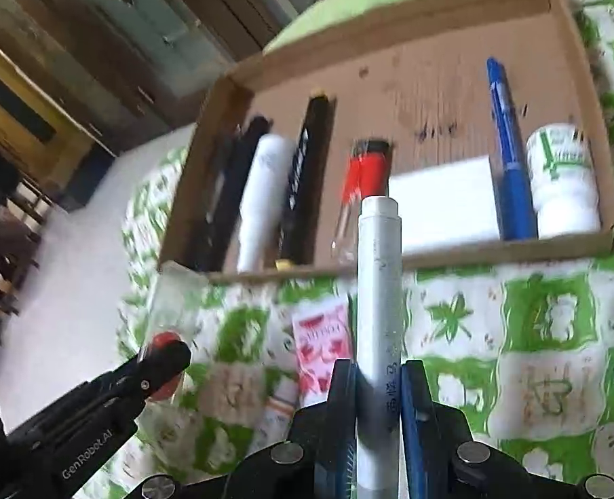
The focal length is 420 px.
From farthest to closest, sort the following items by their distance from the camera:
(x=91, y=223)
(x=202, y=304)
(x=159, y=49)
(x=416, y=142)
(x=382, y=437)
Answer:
(x=91, y=223)
(x=159, y=49)
(x=202, y=304)
(x=416, y=142)
(x=382, y=437)

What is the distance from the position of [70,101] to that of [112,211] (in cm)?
82.1

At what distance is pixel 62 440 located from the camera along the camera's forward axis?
0.487ft

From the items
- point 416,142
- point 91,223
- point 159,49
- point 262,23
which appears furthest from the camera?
point 91,223

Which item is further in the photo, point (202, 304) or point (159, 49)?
point (159, 49)

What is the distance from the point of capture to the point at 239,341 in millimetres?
266

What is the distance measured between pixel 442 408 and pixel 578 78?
0.209 m

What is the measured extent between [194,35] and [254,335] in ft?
5.020

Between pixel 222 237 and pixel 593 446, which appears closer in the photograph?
pixel 593 446

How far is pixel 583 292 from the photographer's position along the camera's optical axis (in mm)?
155

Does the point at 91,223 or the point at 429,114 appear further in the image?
the point at 91,223

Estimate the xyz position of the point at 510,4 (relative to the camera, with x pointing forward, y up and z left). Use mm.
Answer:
(239, 182, -138)

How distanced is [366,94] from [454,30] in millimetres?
87

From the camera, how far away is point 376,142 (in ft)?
0.840

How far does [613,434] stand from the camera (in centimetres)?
11.8

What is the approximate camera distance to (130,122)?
7.083 feet

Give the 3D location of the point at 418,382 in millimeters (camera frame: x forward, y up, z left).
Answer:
(103, -35, -29)

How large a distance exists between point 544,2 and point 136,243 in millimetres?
448

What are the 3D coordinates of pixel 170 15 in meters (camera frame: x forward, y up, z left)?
(1.372, 0.892, 0.555)

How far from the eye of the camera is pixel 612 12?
18.0 cm

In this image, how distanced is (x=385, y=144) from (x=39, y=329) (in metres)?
2.496

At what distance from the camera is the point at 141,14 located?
4.614 feet

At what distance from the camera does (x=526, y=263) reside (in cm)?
18.1
